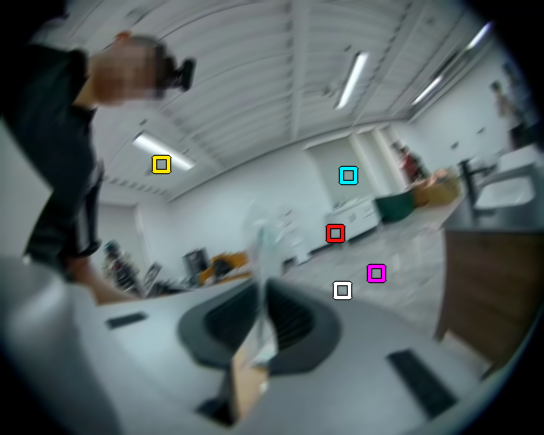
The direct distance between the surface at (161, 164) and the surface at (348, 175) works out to 4.33 m.
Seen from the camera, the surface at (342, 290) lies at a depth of 1.21 m.
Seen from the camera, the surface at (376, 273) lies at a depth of 1.15 m.
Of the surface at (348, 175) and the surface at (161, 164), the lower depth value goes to the surface at (161, 164).
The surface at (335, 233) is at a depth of 2.64 m.
